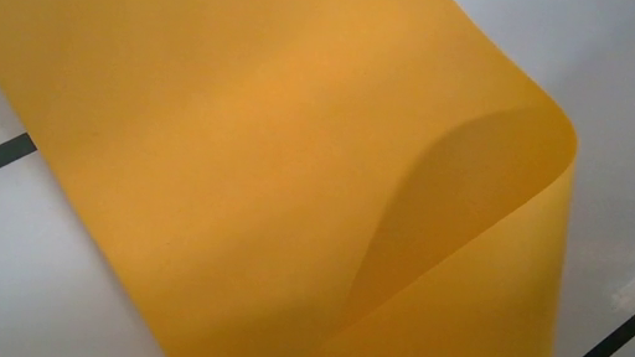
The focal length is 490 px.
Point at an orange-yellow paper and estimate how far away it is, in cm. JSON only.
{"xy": [318, 179], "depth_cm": 10.2}
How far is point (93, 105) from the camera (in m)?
0.094
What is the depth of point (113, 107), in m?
0.095
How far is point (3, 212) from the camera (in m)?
0.090
